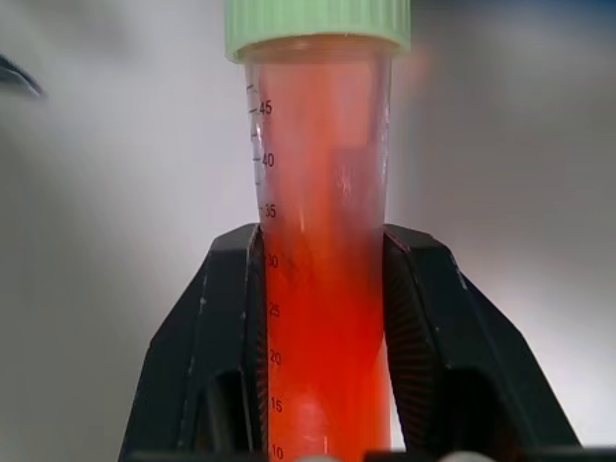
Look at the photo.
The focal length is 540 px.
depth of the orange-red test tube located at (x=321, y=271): 0.092 metres
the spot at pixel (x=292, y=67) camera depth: 0.085 metres
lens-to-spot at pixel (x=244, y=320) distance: 0.070 metres
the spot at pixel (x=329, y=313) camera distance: 0.094 metres
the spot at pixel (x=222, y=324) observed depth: 0.069 metres
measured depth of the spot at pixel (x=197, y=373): 0.063 metres
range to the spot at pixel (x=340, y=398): 0.097 metres
